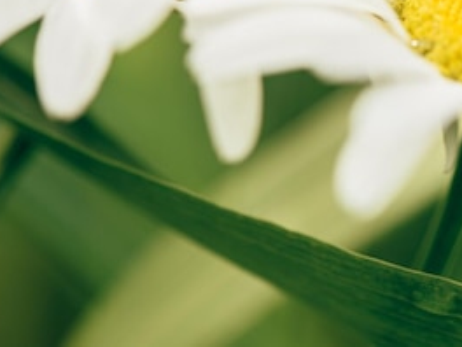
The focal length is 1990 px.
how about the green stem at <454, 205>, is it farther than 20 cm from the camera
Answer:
no
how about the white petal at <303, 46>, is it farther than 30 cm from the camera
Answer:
no
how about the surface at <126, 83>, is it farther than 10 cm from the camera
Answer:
yes
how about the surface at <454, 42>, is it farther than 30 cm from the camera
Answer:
no
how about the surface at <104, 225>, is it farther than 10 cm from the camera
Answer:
yes
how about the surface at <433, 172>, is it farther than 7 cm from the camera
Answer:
yes
